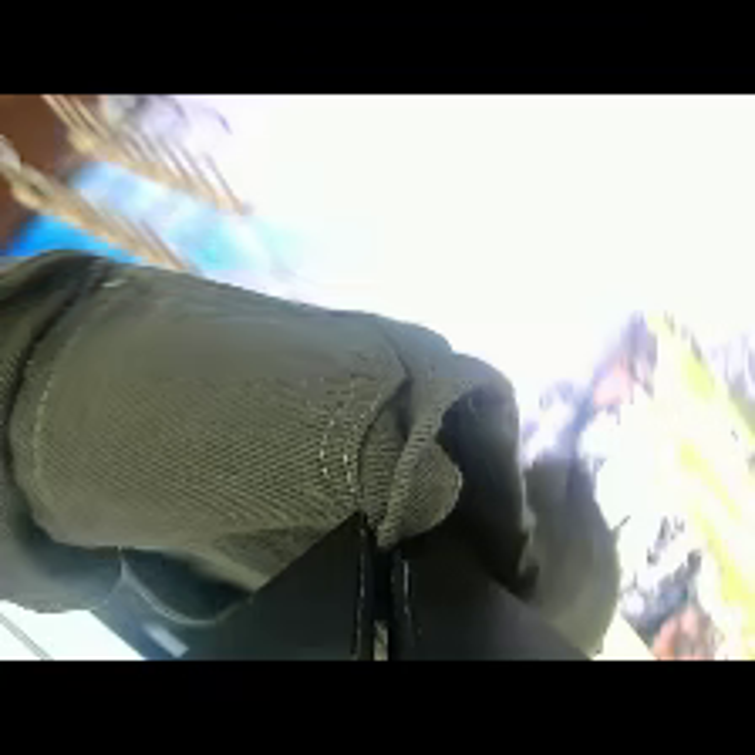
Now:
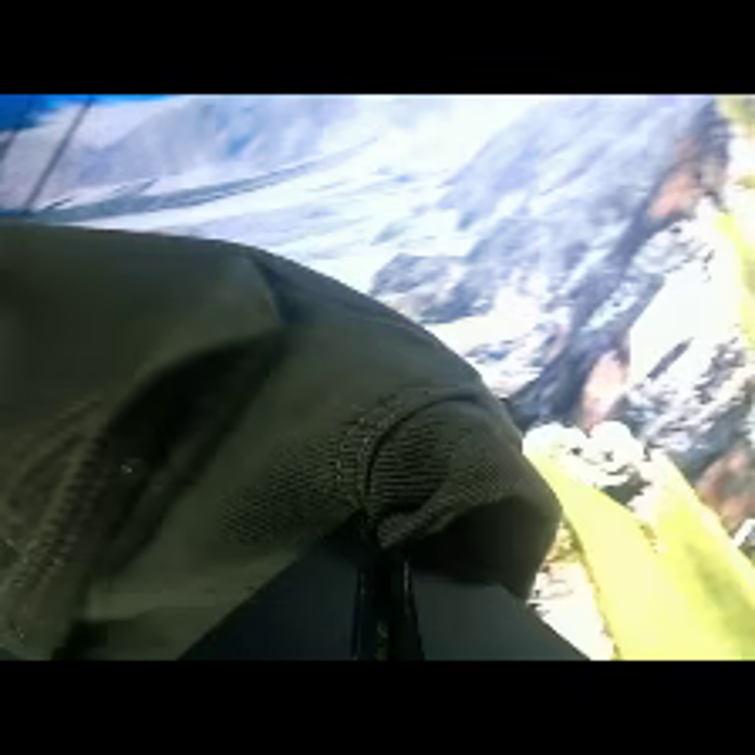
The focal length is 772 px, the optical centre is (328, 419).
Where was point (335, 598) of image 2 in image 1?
on the gripper
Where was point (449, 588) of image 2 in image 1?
on the gripper
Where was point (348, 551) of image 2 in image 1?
on the gripper
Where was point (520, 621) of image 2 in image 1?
on the gripper
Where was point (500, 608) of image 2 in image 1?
on the gripper
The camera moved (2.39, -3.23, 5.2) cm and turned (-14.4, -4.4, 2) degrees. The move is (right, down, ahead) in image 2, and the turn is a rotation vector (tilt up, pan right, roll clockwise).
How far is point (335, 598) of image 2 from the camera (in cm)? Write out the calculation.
Same point in image 1: it moves with the camera, so can't triangulate
Depth ~ 11.9 cm
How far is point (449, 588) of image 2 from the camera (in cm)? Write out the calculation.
Same point in image 1: it moves with the camera, so can't triangulate
Depth ~ 12.3 cm
